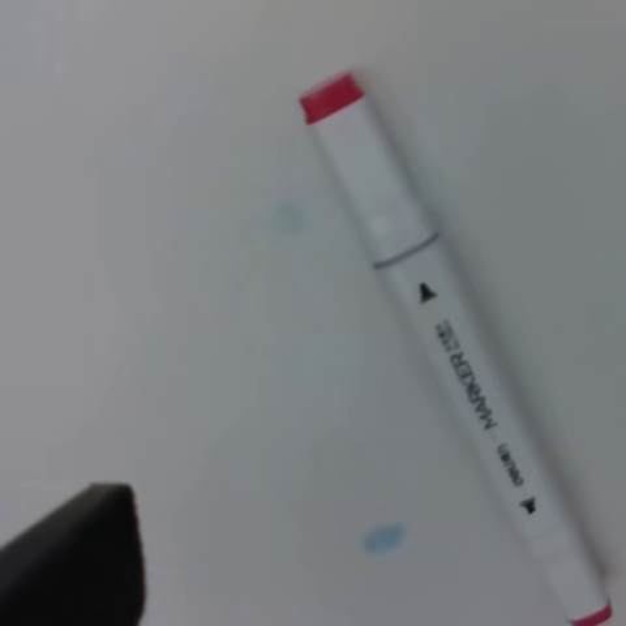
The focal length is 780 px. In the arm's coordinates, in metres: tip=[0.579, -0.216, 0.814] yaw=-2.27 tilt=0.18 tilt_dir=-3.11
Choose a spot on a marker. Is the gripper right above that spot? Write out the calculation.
Marker: at (449, 346)
Where the gripper would land: (396, 286)
Gap right in the picture: about 0.013 m
Gap up in the picture: about -0.017 m
Picture right, in the arm's axes = (cos(yaw), sin(yaw)) = (cos(-2.27), sin(-2.27)) = (-0.644, -0.765)
Picture up, in the arm's axes = (-sin(yaw), cos(yaw)) = (0.765, -0.644)
Move = gap right * picture right + gap up * picture up = 0.013 * (-0.644, -0.765) + (-0.017) * (0.765, -0.644) = (-0.021, 0.001) m
Target = tip + move = (0.579, -0.216) + (-0.021, 0.001) = (0.558, -0.215) m
Distance to move = sqrt((-0.021)^2 + 0.001^2) = 0.021 m
Lined up (within 0.02 m)? 0.021 >= 0.02, so no
